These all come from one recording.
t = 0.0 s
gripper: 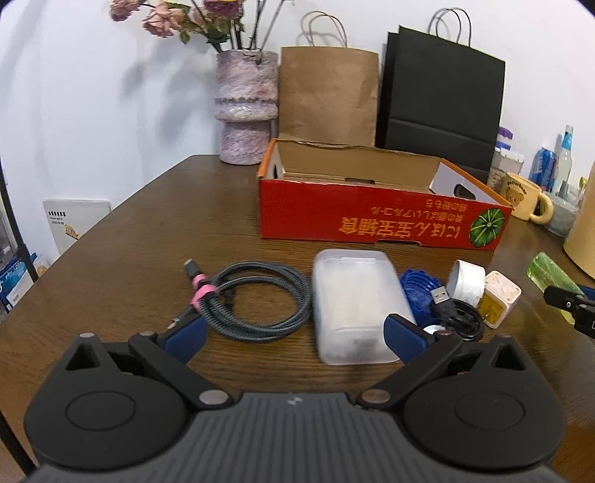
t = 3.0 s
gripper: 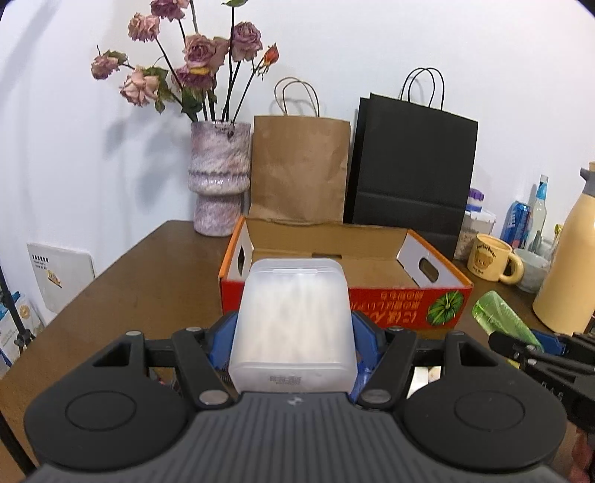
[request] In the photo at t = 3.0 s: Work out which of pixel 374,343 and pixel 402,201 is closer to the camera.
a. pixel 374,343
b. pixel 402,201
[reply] a.
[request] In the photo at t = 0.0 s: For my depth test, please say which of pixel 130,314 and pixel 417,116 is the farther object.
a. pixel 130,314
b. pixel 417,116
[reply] b.
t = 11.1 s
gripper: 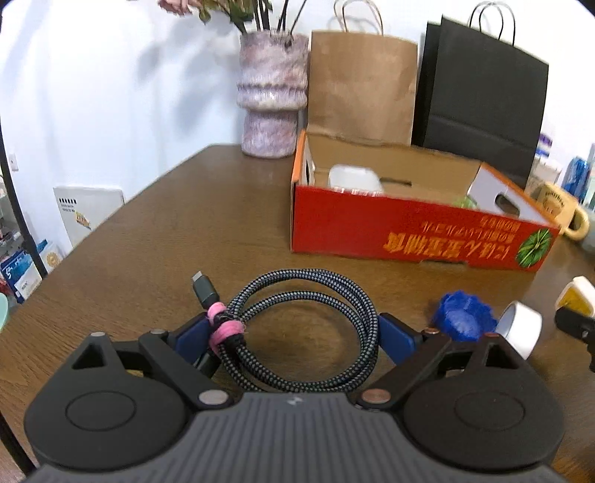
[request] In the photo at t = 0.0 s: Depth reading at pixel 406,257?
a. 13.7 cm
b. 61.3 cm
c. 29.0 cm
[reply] c.
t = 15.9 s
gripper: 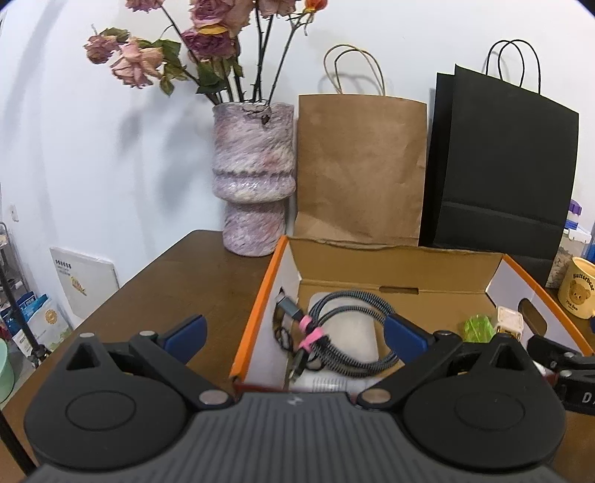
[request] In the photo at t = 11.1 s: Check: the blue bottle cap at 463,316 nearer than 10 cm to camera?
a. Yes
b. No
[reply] b.
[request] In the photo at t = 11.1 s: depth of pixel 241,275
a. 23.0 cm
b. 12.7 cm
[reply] a.
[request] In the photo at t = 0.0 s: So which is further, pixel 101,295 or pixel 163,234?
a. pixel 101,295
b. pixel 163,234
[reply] b.
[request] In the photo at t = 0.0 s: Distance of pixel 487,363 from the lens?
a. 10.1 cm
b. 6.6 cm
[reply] b.
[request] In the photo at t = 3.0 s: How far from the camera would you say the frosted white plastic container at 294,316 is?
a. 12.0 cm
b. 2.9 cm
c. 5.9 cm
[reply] a.
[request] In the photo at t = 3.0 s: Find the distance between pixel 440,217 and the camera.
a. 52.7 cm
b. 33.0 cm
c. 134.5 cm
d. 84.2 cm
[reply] a.
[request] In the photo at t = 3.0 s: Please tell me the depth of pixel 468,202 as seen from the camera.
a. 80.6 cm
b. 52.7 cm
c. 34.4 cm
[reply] b.
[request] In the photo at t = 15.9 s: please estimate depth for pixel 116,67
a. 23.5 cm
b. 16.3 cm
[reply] a.
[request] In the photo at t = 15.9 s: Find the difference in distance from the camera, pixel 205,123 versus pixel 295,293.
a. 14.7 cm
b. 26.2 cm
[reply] a.
